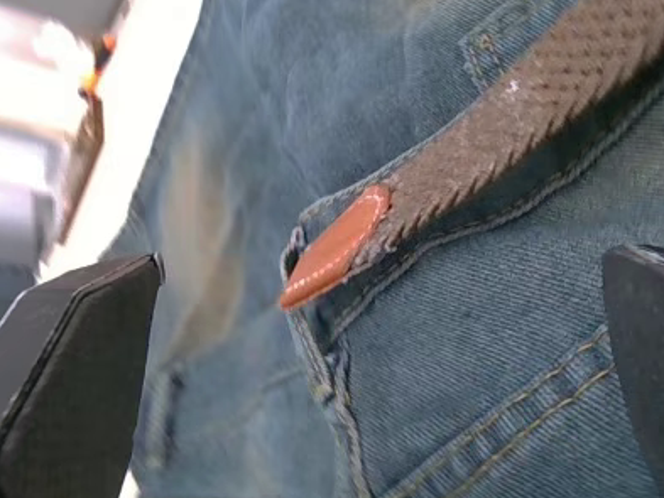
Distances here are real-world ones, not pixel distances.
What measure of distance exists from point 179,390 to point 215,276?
0.06 m

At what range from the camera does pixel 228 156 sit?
0.36 m

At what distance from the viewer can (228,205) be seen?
13.77 inches

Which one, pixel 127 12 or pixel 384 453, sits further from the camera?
pixel 127 12

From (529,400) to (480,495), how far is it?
2.2 cm

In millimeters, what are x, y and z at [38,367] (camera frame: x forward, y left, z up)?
(67, 30, -12)

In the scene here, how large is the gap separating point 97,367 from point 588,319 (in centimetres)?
8.3

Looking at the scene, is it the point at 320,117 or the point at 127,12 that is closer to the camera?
the point at 320,117

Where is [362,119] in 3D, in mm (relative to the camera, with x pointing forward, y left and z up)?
(216, -10, 42)

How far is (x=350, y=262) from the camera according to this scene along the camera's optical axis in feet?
0.55

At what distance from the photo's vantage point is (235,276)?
1.057ft

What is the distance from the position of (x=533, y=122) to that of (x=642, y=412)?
0.07 m

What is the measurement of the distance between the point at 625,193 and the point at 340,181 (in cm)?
11.3

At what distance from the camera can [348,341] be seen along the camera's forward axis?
18.2cm

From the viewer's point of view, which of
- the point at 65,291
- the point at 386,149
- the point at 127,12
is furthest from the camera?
the point at 127,12

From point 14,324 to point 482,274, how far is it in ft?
0.31

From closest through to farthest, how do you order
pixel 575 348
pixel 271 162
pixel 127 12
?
pixel 575 348
pixel 271 162
pixel 127 12

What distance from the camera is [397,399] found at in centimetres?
15.4

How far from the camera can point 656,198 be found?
0.12 metres

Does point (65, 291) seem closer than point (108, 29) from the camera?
Yes

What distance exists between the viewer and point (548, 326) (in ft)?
0.40

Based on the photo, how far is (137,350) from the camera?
3.65 inches

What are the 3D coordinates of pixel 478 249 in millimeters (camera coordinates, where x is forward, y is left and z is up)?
(143, -32, 0)
